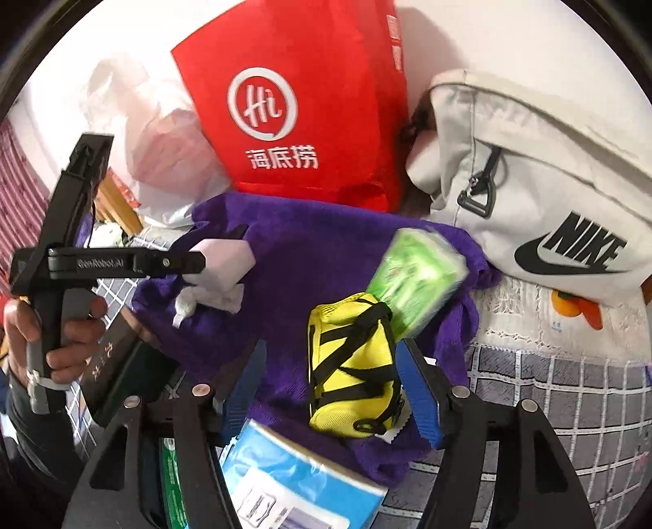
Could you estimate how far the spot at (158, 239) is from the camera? 0.369 m
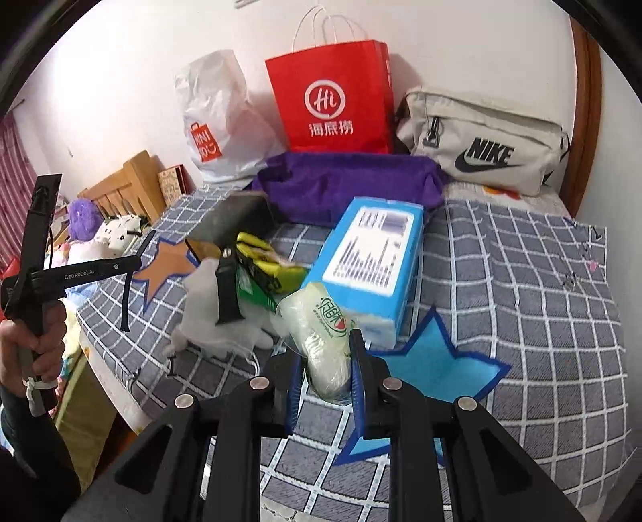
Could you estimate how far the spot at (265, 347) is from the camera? 0.238 m
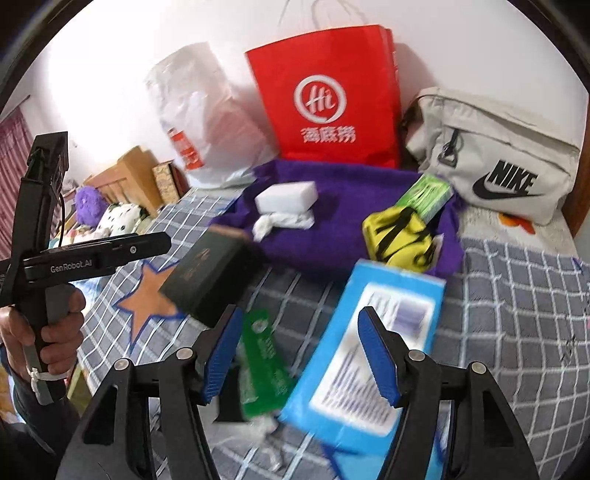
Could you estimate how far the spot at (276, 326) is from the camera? 0.249 m
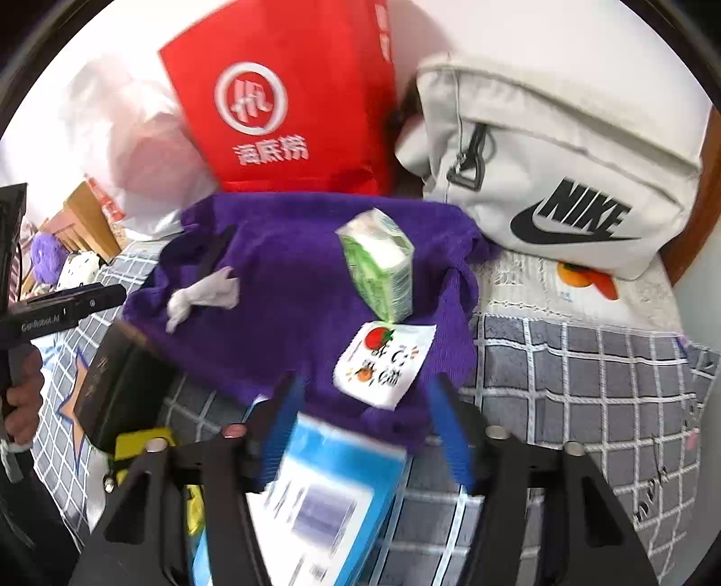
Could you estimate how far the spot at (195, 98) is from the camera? 0.198 m
